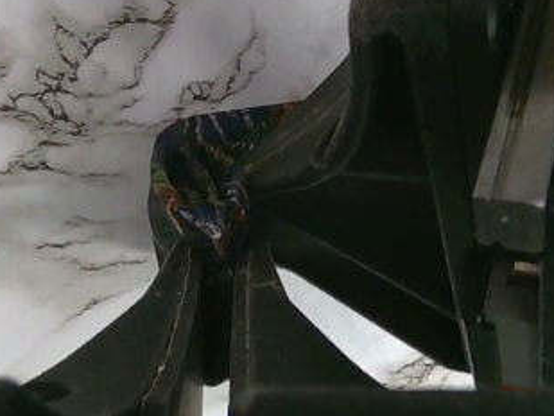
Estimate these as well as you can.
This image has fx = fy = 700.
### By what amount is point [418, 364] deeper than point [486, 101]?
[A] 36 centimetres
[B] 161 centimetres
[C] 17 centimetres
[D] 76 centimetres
[C]

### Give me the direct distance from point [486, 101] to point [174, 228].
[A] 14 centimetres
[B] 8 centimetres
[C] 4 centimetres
[B]

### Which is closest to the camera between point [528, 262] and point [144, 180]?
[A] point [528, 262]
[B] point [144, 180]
[A]

